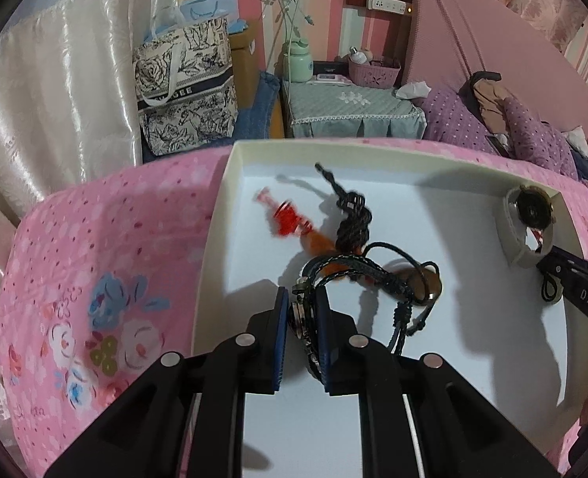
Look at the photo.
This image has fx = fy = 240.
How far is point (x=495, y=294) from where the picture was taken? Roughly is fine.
Estimated at 13 cm.
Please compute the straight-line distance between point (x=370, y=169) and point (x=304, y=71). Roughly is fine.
Somewhere around 81 cm.
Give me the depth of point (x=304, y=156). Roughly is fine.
Approximately 15 cm.
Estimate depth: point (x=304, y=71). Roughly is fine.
I'd estimate 74 cm.
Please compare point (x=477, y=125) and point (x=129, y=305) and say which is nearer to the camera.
Point (x=129, y=305) is nearer.
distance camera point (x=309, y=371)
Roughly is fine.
Close to 12 cm.
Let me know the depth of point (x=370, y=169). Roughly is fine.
16 cm, roughly.
